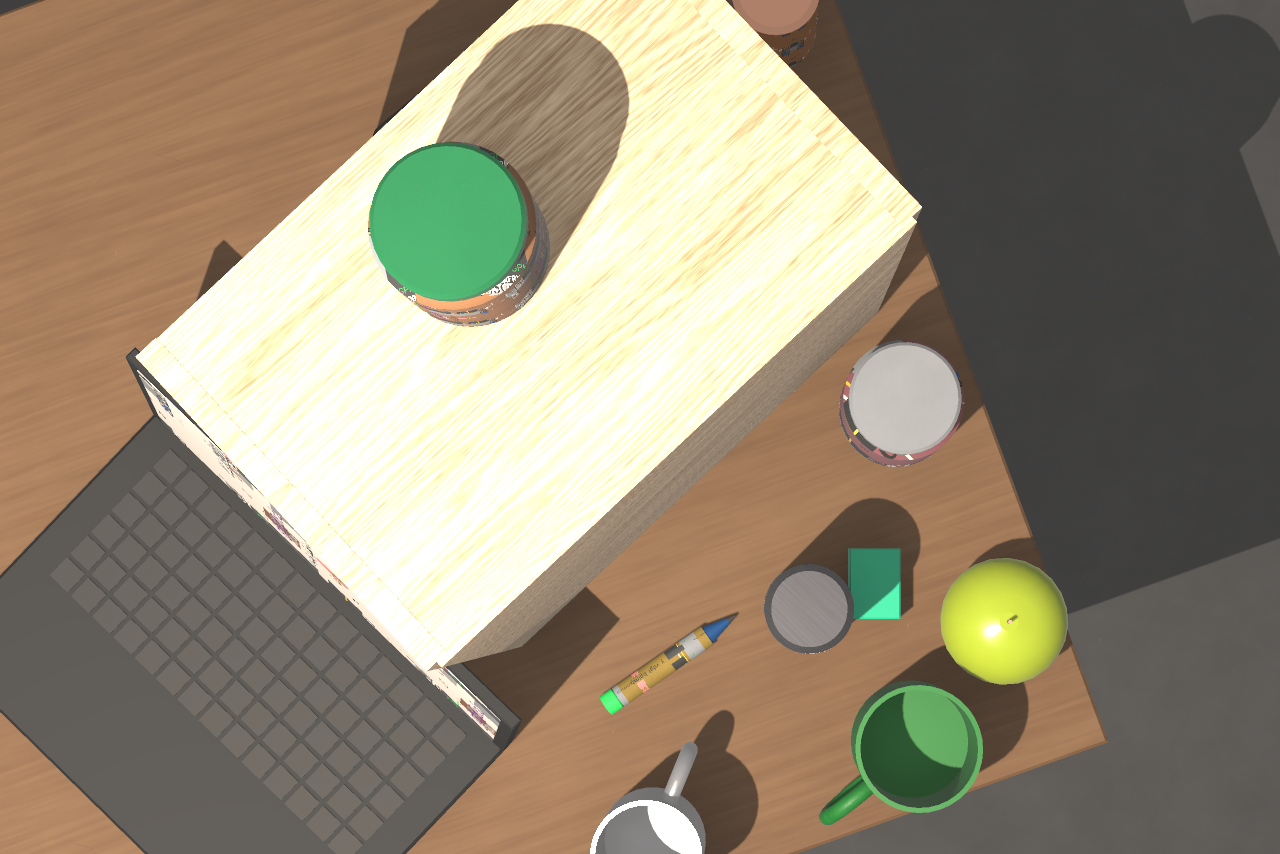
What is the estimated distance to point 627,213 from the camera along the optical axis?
1421 millimetres

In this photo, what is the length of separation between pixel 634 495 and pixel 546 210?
15.3 cm

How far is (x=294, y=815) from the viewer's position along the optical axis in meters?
1.878

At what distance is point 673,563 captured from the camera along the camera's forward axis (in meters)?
1.889

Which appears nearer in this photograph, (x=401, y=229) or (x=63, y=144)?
(x=401, y=229)

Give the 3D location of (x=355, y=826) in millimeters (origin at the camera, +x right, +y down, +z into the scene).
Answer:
(-180, 252, 1875)

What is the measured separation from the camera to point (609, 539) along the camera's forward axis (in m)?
1.638

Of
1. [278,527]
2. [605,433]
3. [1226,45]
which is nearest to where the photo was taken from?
[605,433]

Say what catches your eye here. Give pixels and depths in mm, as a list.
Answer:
- can [809, 608]: 1750 mm

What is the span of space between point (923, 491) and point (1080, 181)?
81.6 cm

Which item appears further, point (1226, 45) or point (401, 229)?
point (1226, 45)

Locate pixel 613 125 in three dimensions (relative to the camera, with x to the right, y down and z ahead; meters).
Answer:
(-0.013, -0.145, 1.424)

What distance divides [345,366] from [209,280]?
20.10 inches

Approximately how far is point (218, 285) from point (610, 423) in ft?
0.657

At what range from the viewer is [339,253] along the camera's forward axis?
1.426 m

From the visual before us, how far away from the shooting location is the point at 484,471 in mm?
1417

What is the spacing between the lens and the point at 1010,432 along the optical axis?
8.599ft

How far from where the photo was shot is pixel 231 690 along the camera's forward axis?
1.883m
